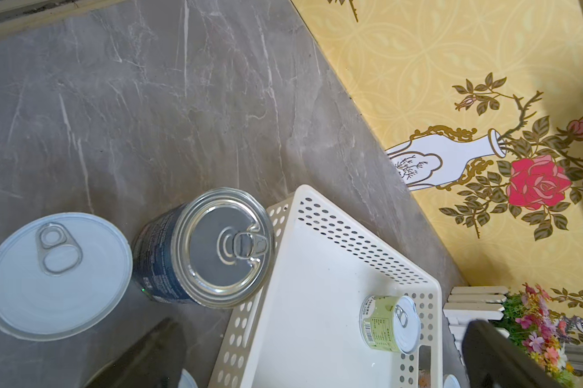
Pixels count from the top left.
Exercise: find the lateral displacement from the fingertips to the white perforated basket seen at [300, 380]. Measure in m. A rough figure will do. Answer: Should be 0.02 m left.
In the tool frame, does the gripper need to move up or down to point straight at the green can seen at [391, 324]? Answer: It's down.
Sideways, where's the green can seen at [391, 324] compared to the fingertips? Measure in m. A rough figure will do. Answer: I'd say 0.11 m right.
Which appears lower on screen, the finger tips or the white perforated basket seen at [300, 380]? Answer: The white perforated basket seen at [300, 380] is lower in the picture.
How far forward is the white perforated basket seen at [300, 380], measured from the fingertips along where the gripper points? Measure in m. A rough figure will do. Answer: 0.15 m.
